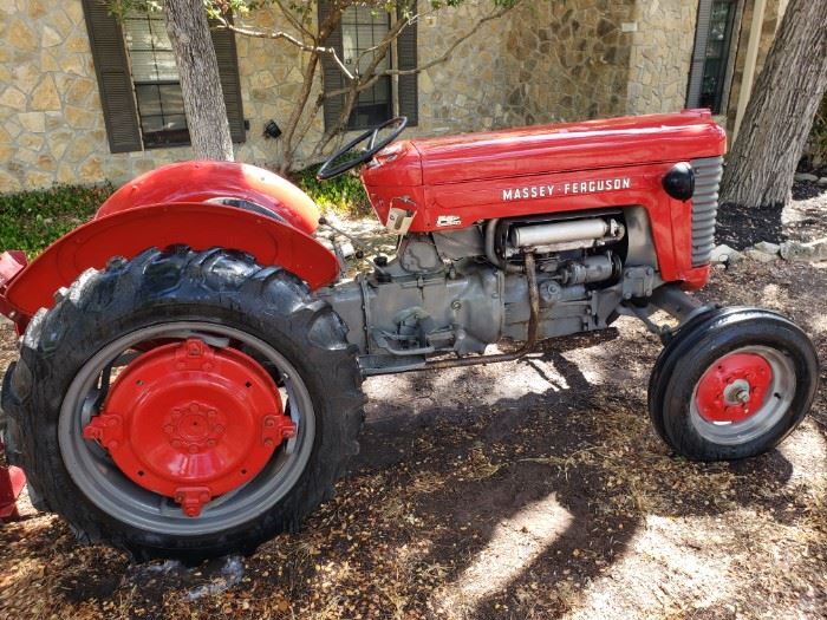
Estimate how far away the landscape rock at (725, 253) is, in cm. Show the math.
Edges: (711, 255), (743, 255)
Actual size ≈ 25.2 cm
Size in pixels = 743 - 711 = 32 px
Focal length ≈ 660 px
Distance from the camera = focal length · actual size / size in pixels = 660 · 25.2 / 32 = 519.8 cm
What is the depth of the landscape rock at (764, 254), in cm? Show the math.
Edges: (743, 252), (779, 252)
Actual size ≈ 28.9 cm
Size in pixels = 779 - 743 = 36 px
Distance from the camera = focal length · actual size / size in pixels = 660 · 28.9 / 36 = 529.8 cm
